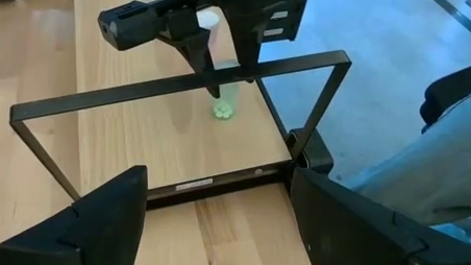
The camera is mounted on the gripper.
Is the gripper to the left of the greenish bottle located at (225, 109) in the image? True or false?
true
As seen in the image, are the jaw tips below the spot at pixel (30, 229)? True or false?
false
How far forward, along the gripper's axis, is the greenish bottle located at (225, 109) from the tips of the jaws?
247 millimeters
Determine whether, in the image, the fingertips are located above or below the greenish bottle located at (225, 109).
below
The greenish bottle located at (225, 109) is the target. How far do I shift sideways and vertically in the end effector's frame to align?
right by 26 millimeters; down by 51 millimeters
